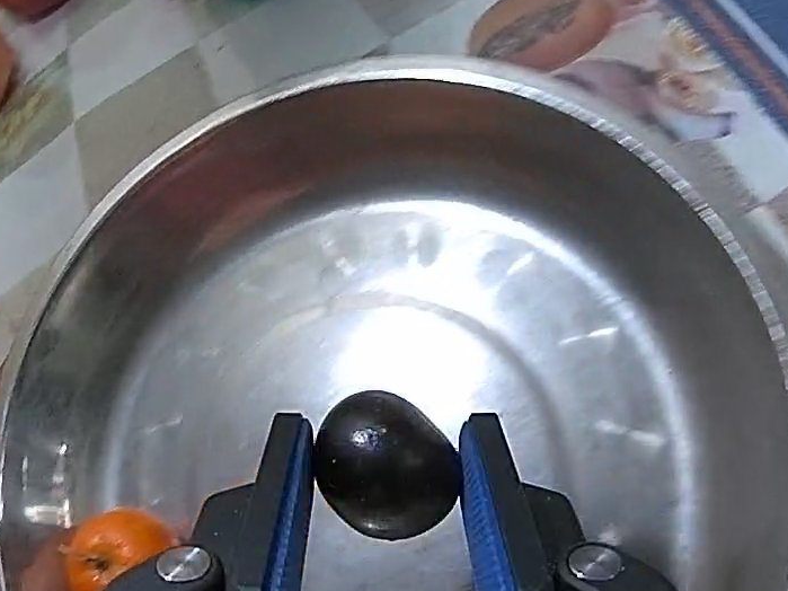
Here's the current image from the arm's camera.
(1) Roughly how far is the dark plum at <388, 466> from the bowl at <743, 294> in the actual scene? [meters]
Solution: 0.088 meters
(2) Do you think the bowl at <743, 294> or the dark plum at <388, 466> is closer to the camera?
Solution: The dark plum
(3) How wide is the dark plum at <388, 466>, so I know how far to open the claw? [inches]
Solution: 1.1 inches
